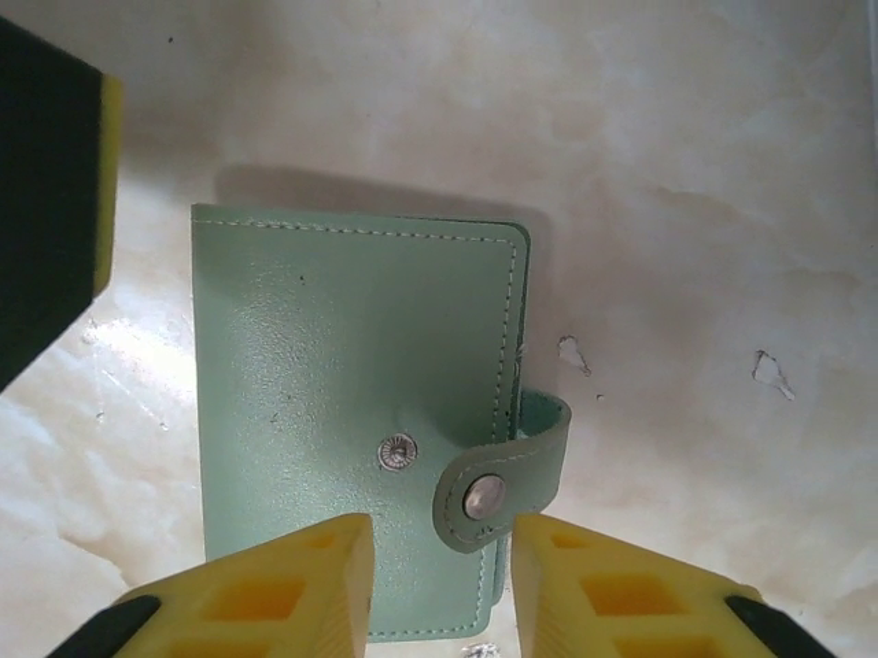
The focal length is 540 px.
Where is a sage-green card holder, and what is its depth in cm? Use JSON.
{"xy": [343, 399], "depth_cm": 12.3}
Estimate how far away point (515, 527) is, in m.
0.085
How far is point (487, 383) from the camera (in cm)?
12.6
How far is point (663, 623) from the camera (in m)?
0.059
